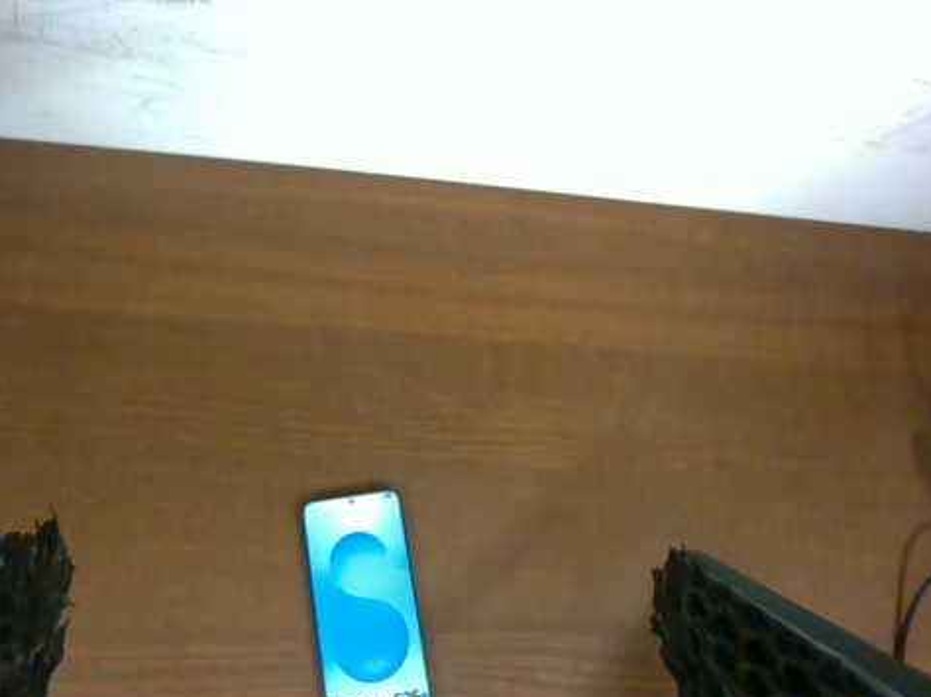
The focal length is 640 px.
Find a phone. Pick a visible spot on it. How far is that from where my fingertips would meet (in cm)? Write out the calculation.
Where the fingertips would meet: pixel (368, 580), depth ~ 9.5 cm
Phone: pixel (370, 646), depth ~ 45.1 cm
Ahead = object depth - fingertip depth = 45.1 - 9.5 = 35.6 cm
Right of the fingertips ~ -0.2 cm
Down from the fingertips ~ 17.3 cm
Straight-line distance = sqrt(ahead**2 + right**2 + down**2) = sqrt(35.6**2 + (-0.2)**2 + 17.3**2) = 39.6 cm
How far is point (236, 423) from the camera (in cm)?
49.0
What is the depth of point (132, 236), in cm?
52.3
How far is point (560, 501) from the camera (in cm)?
50.7
